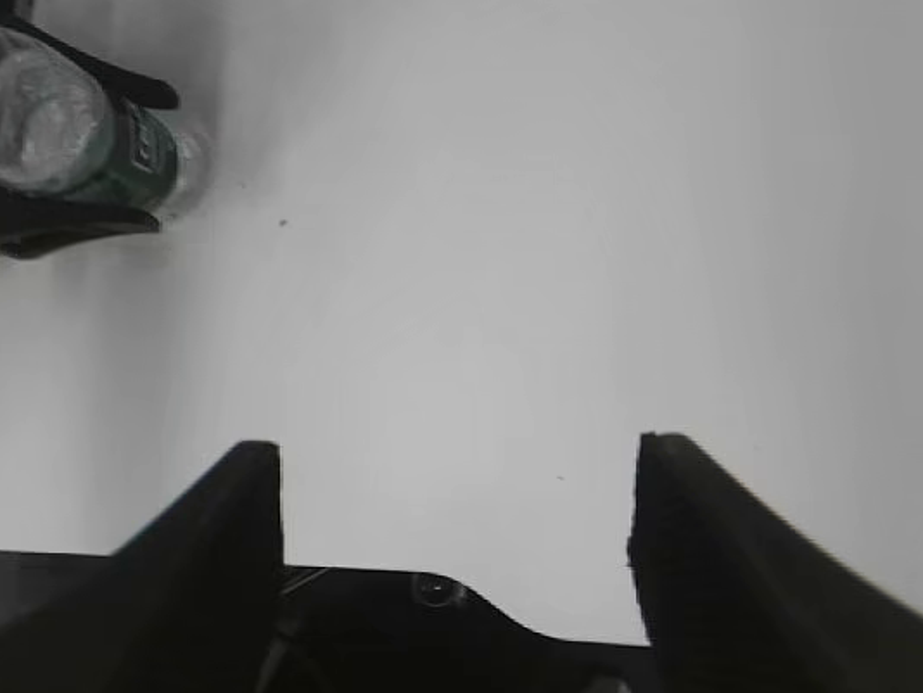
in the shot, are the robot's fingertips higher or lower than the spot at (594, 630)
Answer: Higher
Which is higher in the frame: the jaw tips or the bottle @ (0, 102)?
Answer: The bottle @ (0, 102)
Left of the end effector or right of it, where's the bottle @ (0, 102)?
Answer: Left
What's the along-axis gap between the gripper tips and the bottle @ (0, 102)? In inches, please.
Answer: About 8.9in
